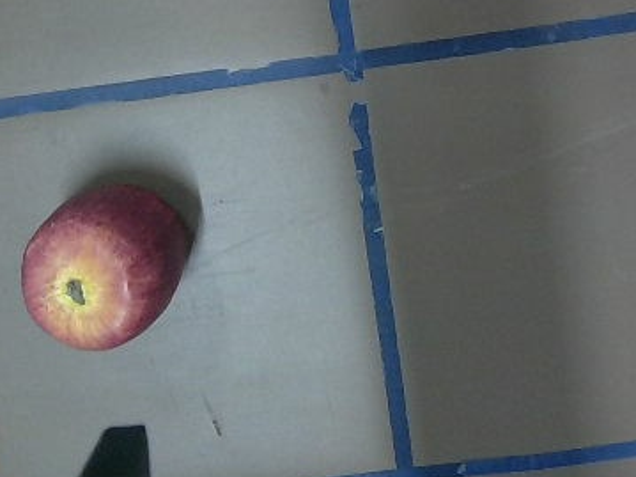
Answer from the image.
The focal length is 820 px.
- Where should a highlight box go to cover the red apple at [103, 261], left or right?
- Left
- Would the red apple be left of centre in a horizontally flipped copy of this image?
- No
